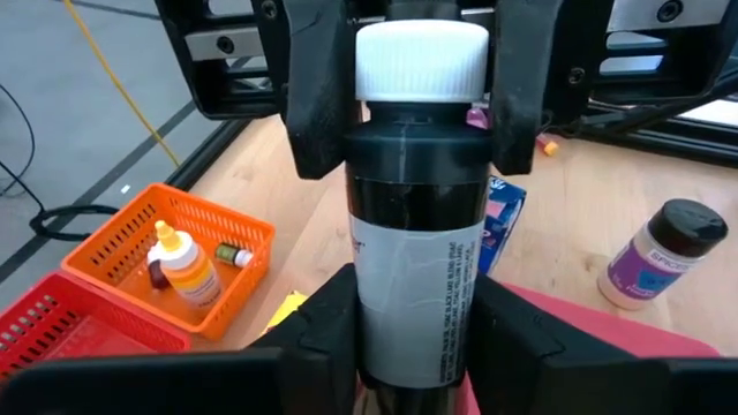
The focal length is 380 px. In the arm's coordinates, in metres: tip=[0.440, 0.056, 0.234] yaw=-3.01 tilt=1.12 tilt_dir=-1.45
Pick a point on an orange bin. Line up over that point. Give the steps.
Orange bin: at (127, 235)
Going straight down, the gripper lands at: (406, 276)
Gap right in the picture ≈ -0.245 m
Gap up in the picture ≈ 0.171 m
Picture right, in the arm's axes = (cos(yaw), sin(yaw)) = (cos(-3.01), sin(-3.01)) = (-0.991, -0.131)
Picture up, in the arm's axes = (-sin(yaw), cos(yaw)) = (0.131, -0.991)
Move = gap right × picture right + gap up × picture up = -0.245 × (-0.991, -0.131) + 0.171 × (0.131, -0.991) = (0.265, -0.137) m
New position = tip + move = (0.440, 0.056) + (0.265, -0.137) = (0.705, -0.081) m
Distance to move = √(0.265² + (-0.137)²) = 0.298 m
Lined up to begin with (within 0.02 m)? 0.298 ≥ 0.02, so no
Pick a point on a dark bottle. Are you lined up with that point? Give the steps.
Dark bottle: at (416, 231)
Going straight down, the gripper lands at: (406, 276)
Gap right in the picture ≈ -0.003 m
Gap up in the picture ≈ -0.015 m (as if seen from straight overhead; perspective puts the point's pixel above the landing spot)
Picture right, in the arm's axes = (cos(yaw), sin(yaw)) = (cos(-3.01), sin(-3.01)) = (-0.991, -0.131)
Picture up, in the arm's axes = (-sin(yaw), cos(yaw)) = (0.131, -0.991)
Move = gap right × picture right + gap up × picture up = -0.003 × (-0.991, -0.131) + (-0.015) × (0.131, -0.991) = (0.001, 0.015) m
New position = tip + move = (0.440, 0.056) + (0.001, 0.015) = (0.441, 0.071) m
Distance to move = √(0.001² + 0.015²) = 0.015 m
Lined up (within 0.02 m)? 0.015 < 0.02, so yes
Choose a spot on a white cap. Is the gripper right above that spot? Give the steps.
White cap: at (420, 60)
Going straight down, the gripper lands at: (406, 276)
Gap right in the picture ≈ -0.004 m
Gap up in the picture ≈ 0.003 m
Picture right, in the arm's axes = (cos(yaw), sin(yaw)) = (cos(-3.01), sin(-3.01)) = (-0.991, -0.131)
Picture up, in the arm's axes = (-sin(yaw), cos(yaw)) = (0.131, -0.991)
Move = gap right × picture right + gap up × picture up = -0.004 × (-0.991, -0.131) + 0.003 × (0.131, -0.991) = (0.004, -0.002) m
New position = tip + move = (0.440, 0.056) + (0.004, -0.002) = (0.444, 0.054) m
Distance to move = √(0.004² + (-0.002)²) = 0.004 m
Lined up (within 0.02 m)? 0.004 < 0.02, so yes
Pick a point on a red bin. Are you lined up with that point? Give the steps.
Red bin: at (69, 334)
Going straight down, the gripper lands at: (406, 276)
Gap right in the picture ≈ -0.273 m
Gap up in the picture ≈ 0.087 m (as if seen from straight overhead; perspective puts the point's pixel below the landing spot)
Picture right, in the arm's axes = (cos(yaw), sin(yaw)) = (cos(-3.01), sin(-3.01)) = (-0.991, -0.131)
Picture up, in the arm's axes = (-sin(yaw), cos(yaw)) = (0.131, -0.991)
Move = gap right × picture right + gap up × picture up = -0.273 × (-0.991, -0.131) + 0.087 × (0.131, -0.991) = (0.282, -0.050) m
New position = tip + move = (0.440, 0.056) + (0.282, -0.050) = (0.722, 0.006) m
Distance to move = √(0.282² + (-0.050)²) = 0.286 m
Lined up (within 0.02 m)? 0.286 ≥ 0.02, so no
